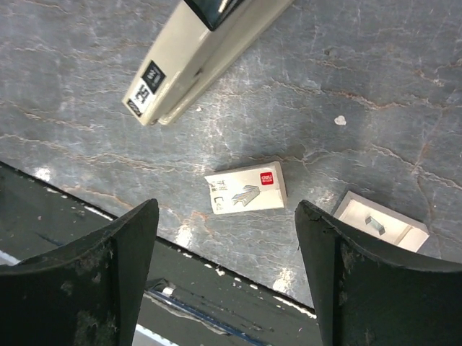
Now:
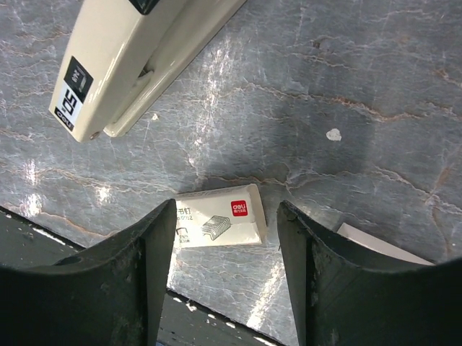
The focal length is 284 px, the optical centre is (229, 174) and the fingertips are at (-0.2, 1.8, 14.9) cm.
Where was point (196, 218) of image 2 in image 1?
[231, 188]
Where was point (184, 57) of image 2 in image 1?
[227, 62]
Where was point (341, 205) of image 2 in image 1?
[347, 177]
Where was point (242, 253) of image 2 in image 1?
[265, 221]
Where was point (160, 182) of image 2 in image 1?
[200, 162]
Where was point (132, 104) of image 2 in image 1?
[183, 99]
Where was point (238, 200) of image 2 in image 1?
[266, 172]
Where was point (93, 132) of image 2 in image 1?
[154, 119]
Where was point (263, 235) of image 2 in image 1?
[284, 203]
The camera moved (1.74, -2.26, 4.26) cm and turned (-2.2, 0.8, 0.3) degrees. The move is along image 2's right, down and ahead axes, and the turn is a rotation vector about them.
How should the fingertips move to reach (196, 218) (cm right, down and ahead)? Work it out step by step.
Same point in image 1: (231, 188)
Lens distortion: small
Without the rotation = (231, 188) rotated by (2.2, -0.8, -0.3) degrees = (227, 177)
Disparity in y = 177 − 218 = -41 px
Pixels from centre = 177 − 174 = 3 px
Depth = (focal length × move down − pixels from centre × move ahead) / disparity = (284 × (-2.26) − 3 × 4.26) / (-41) = (-641.84 − 12.78) / (-41) = -654.62 / (-41) = 16.0 cm
Right of the camera = (x − centre x) × depth / focal length = (196 − 229) × 16.0 / 284 = -1.9 cm
Down from the camera = (y − centre y) × depth / focal length = (218 − 174) × 16.0 / 284 = 2.5 cm
Offset = (right, down, depth) − fingertips = (-1.9, 2.5, 16.0) − (-0.2, 1.8, 14.9) = (-1.7, 0.7, 1.1) cm
Between the fingers? maybe
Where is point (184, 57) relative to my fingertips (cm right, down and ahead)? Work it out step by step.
Same point in image 1: (227, 62)
Lens distortion: small
Without the rotation = (227, 62) rotated by (2.2, -0.8, -0.3) degrees = (222, 49)
Disparity in x = 222 − 184 = 38 px
Pixels from centre = 222 − 229 = -7 px
Depth = (focal length × move right − pixels from centre × move ahead) / disparity = (284 × 1.74 − (-7) × 4.26) / 38 = (494.16 − (-29.82)) / 38 = 523.98 / 38 = 13.8 cm
Right of the camera = (x − centre x) × depth / focal length = (184 − 229) × 13.8 / 284 = -2.2 cm
Down from the camera = (y − centre y) × depth / focal length = (57 − 174) × 13.8 / 284 = -5.7 cm
Offset = (right, down, depth) − fingertips = (-2.2, -5.7, 13.8) − (-0.2, 1.8, 14.9) = (-2.0, -7.5, -1.1) cm
Between the fingers? no
